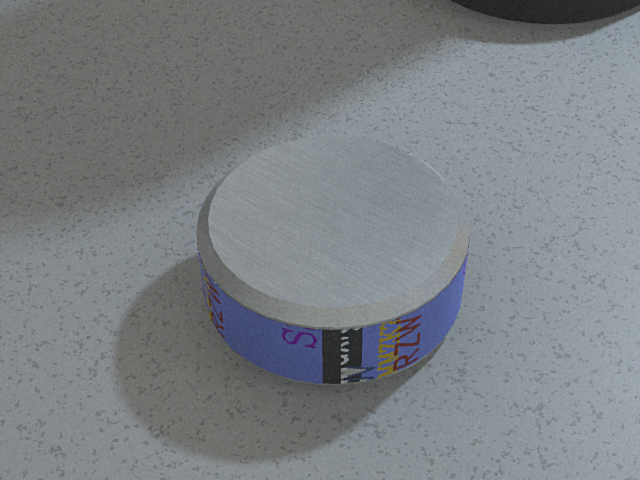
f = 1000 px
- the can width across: 0.080 m.
